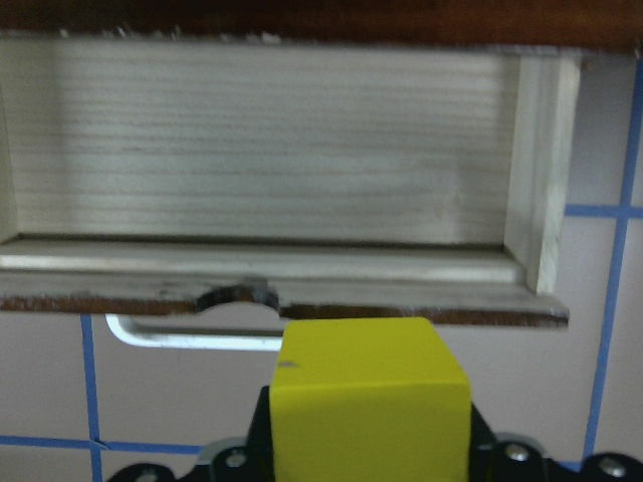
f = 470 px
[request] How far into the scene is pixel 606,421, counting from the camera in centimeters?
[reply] 43.9 cm
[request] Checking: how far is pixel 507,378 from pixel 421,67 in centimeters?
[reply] 30.4 cm
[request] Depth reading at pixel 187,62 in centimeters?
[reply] 27.2 cm
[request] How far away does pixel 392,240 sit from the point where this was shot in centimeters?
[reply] 28.8 cm
